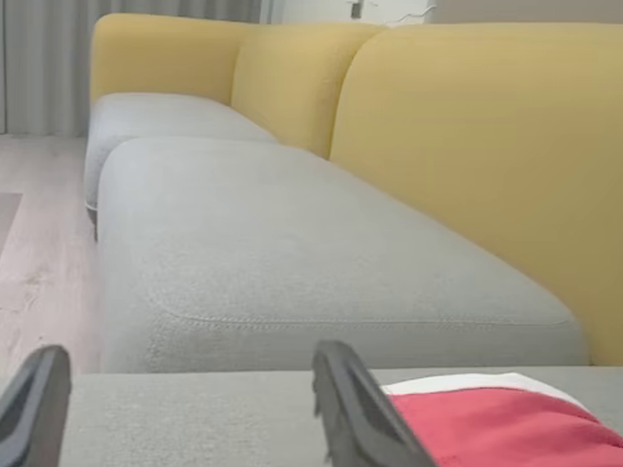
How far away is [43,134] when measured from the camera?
11.680ft

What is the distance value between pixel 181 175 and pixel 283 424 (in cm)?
83.9

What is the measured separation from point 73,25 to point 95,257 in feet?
7.463

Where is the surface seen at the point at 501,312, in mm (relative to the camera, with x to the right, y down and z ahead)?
(220, 95, 786)

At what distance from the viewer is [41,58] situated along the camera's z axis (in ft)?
11.435

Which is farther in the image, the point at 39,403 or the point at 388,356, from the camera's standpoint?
the point at 388,356

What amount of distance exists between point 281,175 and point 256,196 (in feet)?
0.734

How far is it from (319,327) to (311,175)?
67.6cm

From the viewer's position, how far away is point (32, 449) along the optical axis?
0.075m

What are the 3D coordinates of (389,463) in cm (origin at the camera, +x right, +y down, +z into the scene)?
(1.0, 2.8, 7.7)

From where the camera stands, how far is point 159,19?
2.904 meters

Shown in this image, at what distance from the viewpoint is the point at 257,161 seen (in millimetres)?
1390

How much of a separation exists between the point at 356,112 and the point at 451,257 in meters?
0.837

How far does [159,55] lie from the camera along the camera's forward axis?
2831 millimetres

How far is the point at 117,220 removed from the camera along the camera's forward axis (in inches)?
40.22

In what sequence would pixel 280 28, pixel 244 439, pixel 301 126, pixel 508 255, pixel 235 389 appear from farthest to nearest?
1. pixel 280 28
2. pixel 301 126
3. pixel 508 255
4. pixel 235 389
5. pixel 244 439

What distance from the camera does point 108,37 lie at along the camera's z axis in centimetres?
278.1

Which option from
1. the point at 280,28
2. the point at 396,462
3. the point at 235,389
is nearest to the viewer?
the point at 396,462

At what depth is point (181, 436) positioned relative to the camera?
1.213 ft

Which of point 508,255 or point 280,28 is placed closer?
point 508,255

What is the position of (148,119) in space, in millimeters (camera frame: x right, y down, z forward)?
(-516, -363, 1986)

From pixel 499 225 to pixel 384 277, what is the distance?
1.188 ft

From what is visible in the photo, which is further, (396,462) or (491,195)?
(491,195)
